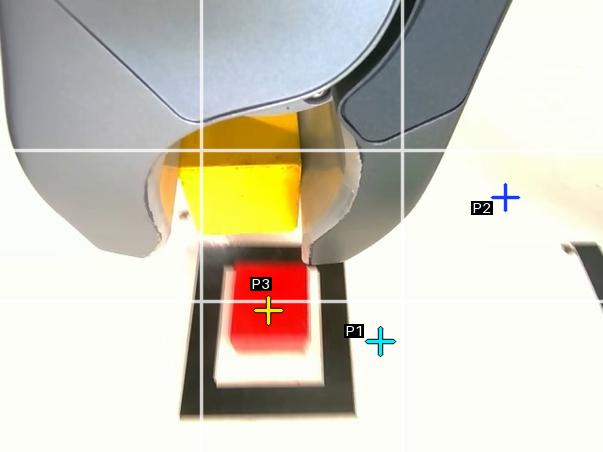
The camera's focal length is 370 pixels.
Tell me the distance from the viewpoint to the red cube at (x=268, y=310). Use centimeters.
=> roughly 19.6 cm
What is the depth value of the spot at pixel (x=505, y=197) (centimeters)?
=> roughly 27.7 cm
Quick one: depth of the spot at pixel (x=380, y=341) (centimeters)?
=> roughly 21.7 cm
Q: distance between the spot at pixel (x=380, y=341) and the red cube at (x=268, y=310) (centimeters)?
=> roughly 7.1 cm
